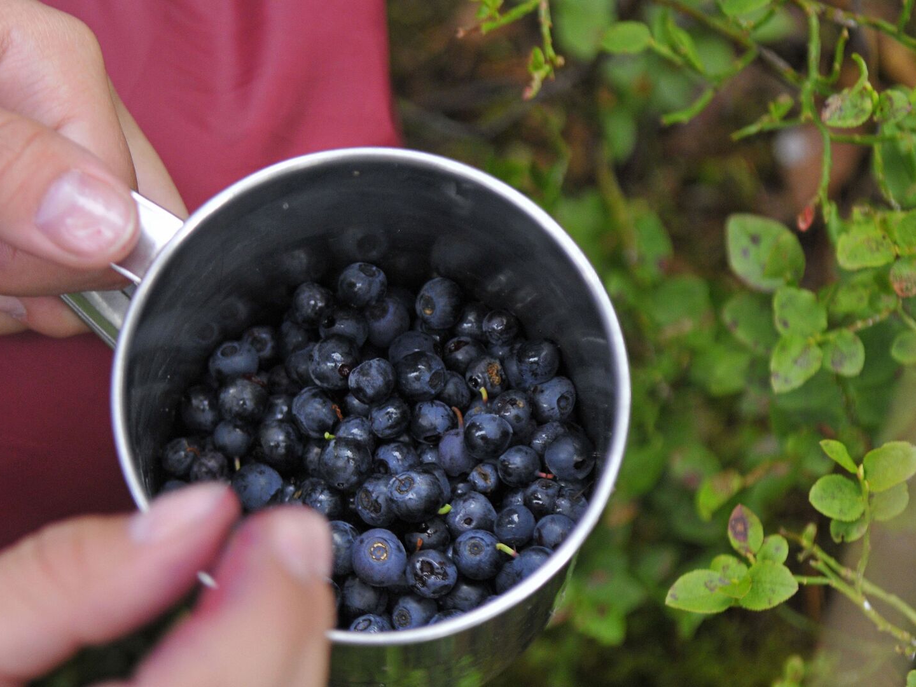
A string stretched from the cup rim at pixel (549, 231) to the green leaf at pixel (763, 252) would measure 7.3 centimeters.
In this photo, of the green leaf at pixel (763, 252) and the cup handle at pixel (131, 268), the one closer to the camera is the cup handle.
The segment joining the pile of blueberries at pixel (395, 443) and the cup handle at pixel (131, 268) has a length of 5.8 centimeters.
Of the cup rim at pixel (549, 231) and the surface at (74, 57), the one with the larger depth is the surface at (74, 57).
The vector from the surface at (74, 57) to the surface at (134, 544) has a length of 10.8 centimeters.
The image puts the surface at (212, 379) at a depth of 21.3 centimeters.
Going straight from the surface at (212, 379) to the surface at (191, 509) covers 6.6 centimeters.
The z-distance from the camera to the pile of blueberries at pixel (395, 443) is 20.6 centimeters.
